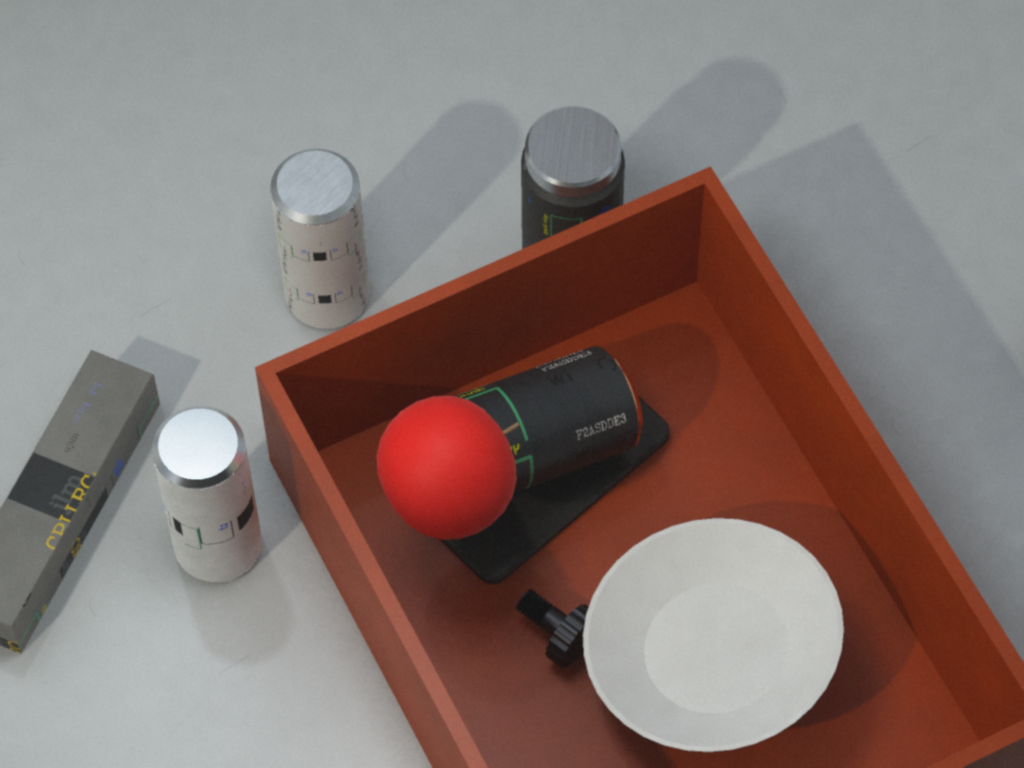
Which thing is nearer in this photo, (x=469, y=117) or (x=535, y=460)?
(x=535, y=460)

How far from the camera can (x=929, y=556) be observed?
6.177 feet

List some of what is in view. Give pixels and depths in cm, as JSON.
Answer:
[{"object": "box", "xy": [67, 486], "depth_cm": 198.2}, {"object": "can", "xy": [207, 493], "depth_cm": 188.6}]

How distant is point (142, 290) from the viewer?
6.861 ft

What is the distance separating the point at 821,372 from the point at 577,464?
0.518 feet

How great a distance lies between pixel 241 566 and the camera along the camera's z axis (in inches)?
78.07

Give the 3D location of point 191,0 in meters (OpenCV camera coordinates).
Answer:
(-0.211, -0.253, 2.195)

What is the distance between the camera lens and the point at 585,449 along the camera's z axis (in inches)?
77.45

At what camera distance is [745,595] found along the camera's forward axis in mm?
1950

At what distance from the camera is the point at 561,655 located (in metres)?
1.938

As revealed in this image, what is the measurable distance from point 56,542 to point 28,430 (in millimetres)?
107

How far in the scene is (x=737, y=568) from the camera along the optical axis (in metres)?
1.955

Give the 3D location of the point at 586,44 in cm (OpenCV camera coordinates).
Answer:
(4.9, -22.2, 217.6)

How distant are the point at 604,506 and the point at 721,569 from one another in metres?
0.094

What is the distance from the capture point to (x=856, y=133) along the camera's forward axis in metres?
2.142

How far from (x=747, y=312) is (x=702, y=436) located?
8.3 cm

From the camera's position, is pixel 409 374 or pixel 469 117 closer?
pixel 409 374

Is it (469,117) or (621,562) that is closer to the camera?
(621,562)
